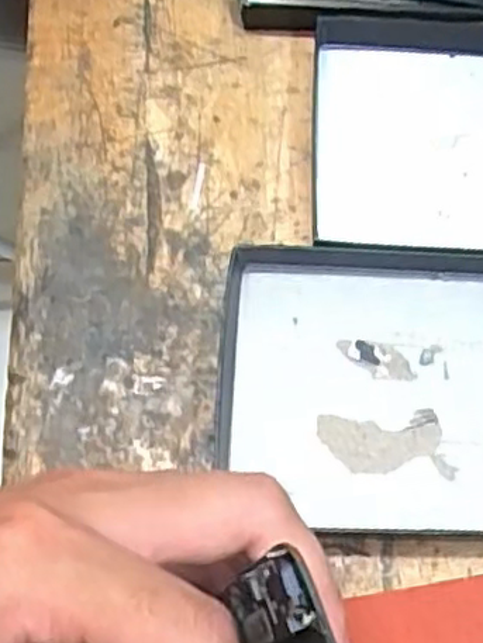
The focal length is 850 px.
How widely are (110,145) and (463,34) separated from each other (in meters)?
0.146

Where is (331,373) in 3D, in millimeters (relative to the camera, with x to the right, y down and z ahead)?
(31, 18, 291)

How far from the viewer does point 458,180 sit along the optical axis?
1.050 ft

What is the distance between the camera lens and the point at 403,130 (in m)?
0.325

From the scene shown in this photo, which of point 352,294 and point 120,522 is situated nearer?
point 120,522

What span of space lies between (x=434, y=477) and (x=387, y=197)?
0.106m

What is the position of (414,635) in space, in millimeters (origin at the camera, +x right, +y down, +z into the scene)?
(53, 95, 253)

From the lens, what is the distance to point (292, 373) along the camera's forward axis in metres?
0.290

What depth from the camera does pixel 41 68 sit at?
0.344 metres

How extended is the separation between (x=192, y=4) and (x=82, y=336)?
0.150 m

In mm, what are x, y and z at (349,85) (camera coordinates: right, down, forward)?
(44, -95, 338)

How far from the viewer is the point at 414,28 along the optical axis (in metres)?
0.334

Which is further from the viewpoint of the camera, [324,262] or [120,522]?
[324,262]

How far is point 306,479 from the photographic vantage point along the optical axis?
10.87 inches

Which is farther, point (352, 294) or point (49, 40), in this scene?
point (49, 40)

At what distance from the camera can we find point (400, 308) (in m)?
0.299

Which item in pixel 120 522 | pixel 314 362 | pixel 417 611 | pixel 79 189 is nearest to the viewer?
pixel 120 522

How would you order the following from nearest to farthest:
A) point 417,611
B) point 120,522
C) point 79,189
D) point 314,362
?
point 120,522 → point 417,611 → point 314,362 → point 79,189

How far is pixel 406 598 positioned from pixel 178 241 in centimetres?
14.7

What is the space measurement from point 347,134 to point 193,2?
0.287ft

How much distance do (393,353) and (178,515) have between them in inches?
4.37

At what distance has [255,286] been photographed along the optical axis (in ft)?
0.999

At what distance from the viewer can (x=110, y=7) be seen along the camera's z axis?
354 mm
